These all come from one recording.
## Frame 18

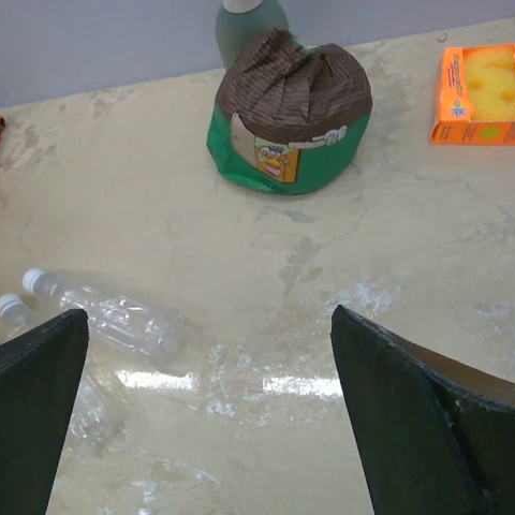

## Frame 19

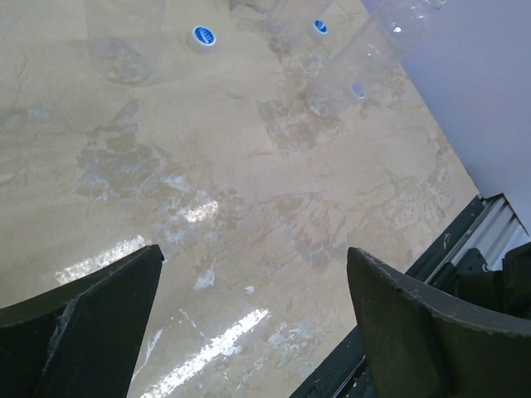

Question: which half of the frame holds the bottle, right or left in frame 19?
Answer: right

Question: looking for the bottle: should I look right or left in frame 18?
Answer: left

